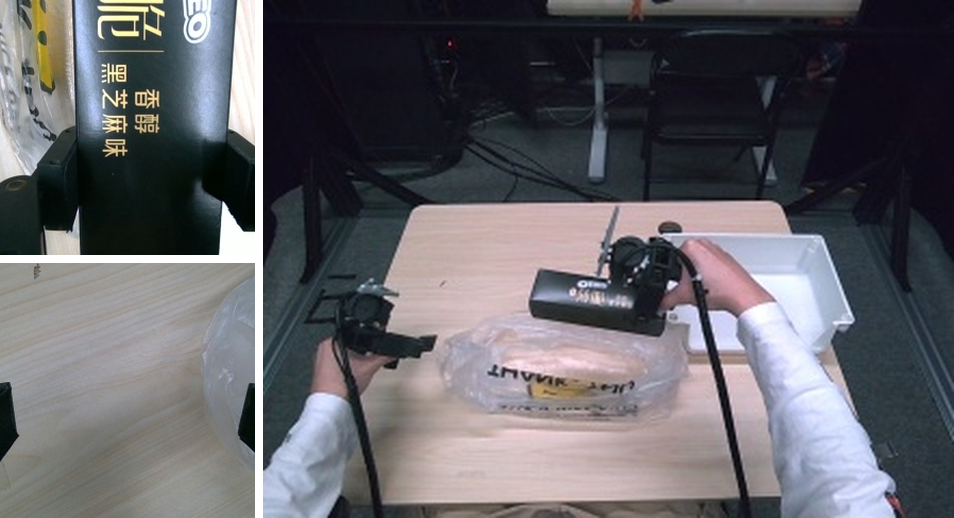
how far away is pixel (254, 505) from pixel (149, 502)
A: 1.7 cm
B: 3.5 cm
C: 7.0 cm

C

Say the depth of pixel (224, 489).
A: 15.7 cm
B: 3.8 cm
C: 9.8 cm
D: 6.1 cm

A

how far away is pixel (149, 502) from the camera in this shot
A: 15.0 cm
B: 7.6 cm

A

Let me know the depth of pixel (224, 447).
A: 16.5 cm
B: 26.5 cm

A

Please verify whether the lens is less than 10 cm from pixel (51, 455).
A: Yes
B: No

B

